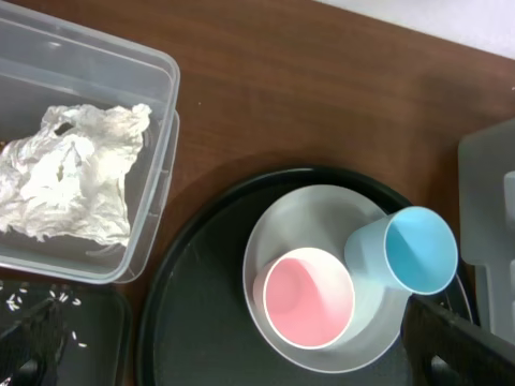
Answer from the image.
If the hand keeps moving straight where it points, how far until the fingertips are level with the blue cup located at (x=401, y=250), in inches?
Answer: 9.0 in
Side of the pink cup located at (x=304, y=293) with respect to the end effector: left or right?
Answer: Right
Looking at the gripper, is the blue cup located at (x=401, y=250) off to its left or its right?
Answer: Right
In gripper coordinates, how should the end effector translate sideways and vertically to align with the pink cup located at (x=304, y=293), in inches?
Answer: Right 2.2 in, then down 5.1 in
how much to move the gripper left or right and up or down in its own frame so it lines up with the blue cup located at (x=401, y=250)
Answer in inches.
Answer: Right 6.8 in, then down 5.5 in
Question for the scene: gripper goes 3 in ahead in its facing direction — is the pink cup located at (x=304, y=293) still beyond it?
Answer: Yep
